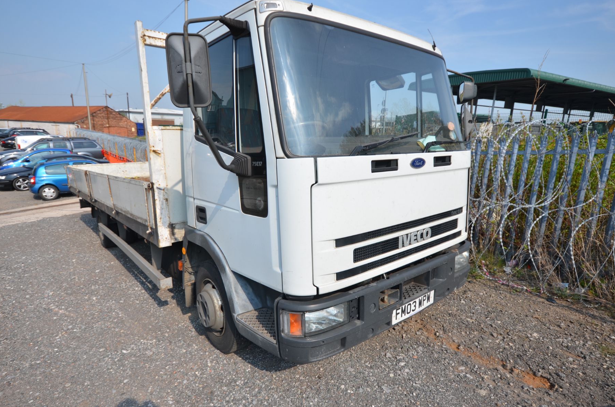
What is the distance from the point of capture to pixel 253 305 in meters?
2.60

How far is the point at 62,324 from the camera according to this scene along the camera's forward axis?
3744mm

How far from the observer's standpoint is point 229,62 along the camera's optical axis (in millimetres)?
2442

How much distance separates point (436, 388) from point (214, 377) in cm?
170

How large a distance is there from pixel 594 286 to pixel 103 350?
5.03 meters

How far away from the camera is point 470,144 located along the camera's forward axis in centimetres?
485

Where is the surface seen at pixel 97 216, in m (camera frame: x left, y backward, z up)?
(3.91, -6.52, -0.23)

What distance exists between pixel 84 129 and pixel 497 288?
38.5 metres

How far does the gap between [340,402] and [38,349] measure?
9.47ft

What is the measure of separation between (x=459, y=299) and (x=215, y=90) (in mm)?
3280

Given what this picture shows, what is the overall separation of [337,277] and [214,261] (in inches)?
44.7

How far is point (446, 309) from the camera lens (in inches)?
144

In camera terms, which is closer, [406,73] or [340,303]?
[340,303]

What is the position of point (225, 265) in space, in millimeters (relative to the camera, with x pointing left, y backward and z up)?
(618, -2649, -469)

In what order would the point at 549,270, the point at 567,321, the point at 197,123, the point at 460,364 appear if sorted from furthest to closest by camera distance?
the point at 549,270 > the point at 567,321 > the point at 460,364 > the point at 197,123

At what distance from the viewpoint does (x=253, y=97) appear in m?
2.24

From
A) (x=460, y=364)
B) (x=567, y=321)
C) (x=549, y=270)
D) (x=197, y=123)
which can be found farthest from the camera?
(x=549, y=270)

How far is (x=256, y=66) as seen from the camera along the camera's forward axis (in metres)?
2.16

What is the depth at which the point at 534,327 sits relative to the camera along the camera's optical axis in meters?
3.29

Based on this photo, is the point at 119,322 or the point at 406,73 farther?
the point at 119,322

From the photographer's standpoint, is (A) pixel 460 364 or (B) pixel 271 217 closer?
(B) pixel 271 217

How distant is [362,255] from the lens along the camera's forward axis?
2329 mm

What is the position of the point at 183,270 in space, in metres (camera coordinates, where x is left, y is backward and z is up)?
(1.15, -3.26, -0.62)
